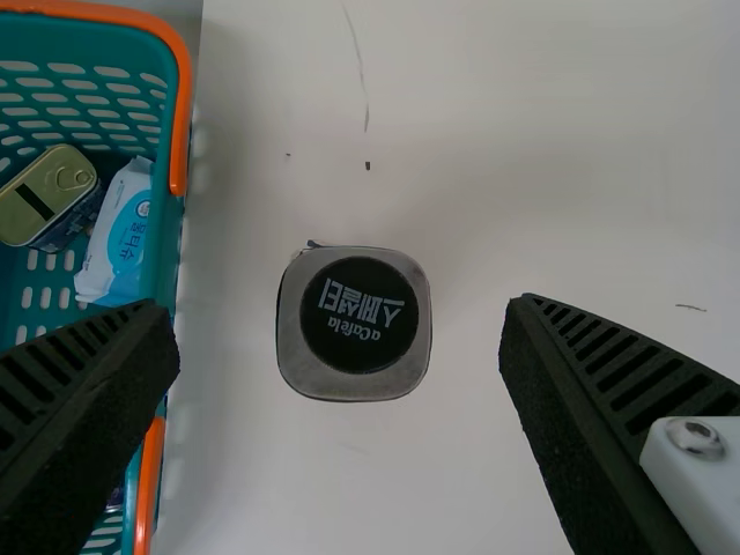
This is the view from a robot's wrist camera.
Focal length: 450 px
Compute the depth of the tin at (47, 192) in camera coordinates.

40.3 cm.

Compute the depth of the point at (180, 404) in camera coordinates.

29.3 cm.

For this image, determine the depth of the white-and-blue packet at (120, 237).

40.1 cm.

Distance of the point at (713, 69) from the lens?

36.2 cm.

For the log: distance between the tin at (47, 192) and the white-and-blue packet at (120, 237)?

7.9 cm.

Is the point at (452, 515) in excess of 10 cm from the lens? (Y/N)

Y.

